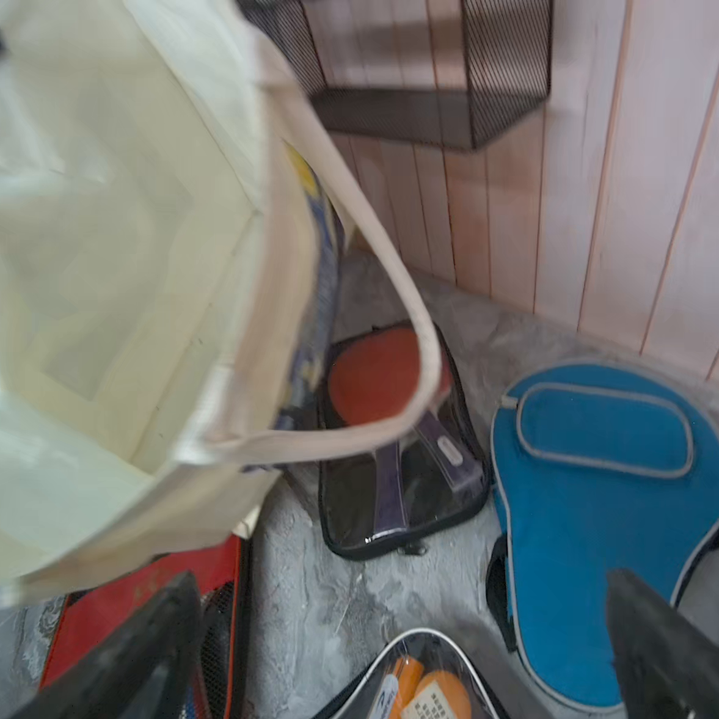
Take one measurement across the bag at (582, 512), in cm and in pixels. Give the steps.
Physical span ≈ 27.6 cm
Edges: (508, 649), (655, 379)
Span in pixels = √((655 − 508)² + (649 − 379)²) = 307 px
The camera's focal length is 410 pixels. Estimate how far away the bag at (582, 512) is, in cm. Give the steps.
Depth = focal length × physical span / span in pixels = 410 × 27.6 / 307 = 36.9 cm
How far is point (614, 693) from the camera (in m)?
0.276
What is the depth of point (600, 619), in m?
0.303
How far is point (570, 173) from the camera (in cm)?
44.5
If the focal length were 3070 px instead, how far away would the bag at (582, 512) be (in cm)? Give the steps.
Depth = focal length × physical span / span in pixels = 3070 × 27.6 / 307 = 276.0 cm
